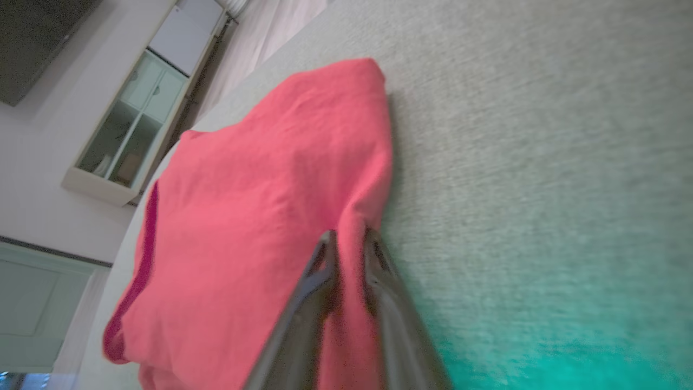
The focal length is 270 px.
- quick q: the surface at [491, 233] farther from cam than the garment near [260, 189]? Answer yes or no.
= No.
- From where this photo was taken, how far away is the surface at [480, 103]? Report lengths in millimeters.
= 97
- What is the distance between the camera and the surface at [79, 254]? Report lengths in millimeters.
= 1538
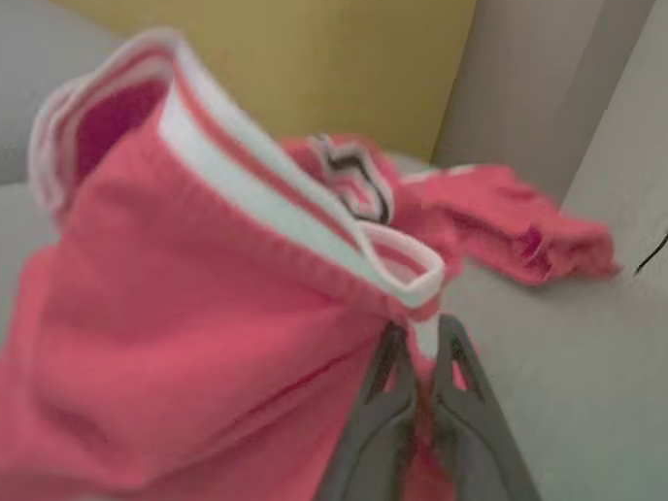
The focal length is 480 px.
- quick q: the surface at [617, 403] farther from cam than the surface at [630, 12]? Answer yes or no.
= No.
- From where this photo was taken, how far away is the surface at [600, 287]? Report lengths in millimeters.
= 366
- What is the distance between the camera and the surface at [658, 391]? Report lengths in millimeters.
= 266
